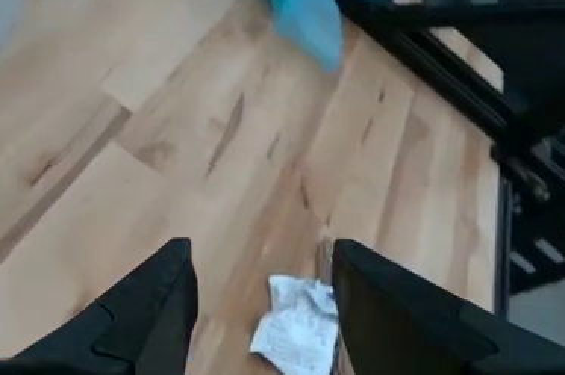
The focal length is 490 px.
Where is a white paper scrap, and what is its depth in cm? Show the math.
Position in the image: (297, 331)
Opposite edges: (260, 321), (335, 342)
Size in pixels = √((335 − 260)² + (342 − 321)²) = 78 px
True size ≈ 5.3 cm
Distance from the camera = focal length × true size / size in pixels = 490 × 5.3 / 78 = 33.3 cm
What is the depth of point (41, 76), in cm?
33.9
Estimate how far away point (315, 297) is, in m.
0.336
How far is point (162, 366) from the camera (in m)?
0.075
